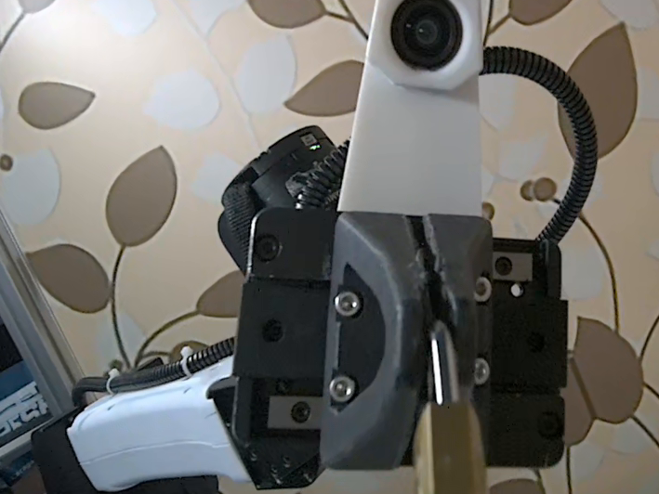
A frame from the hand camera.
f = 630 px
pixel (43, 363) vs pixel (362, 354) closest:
Pixel (362, 354).
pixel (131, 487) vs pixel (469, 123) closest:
Pixel (469, 123).
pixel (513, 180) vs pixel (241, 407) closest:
Pixel (241, 407).
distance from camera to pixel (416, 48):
187 millimetres.
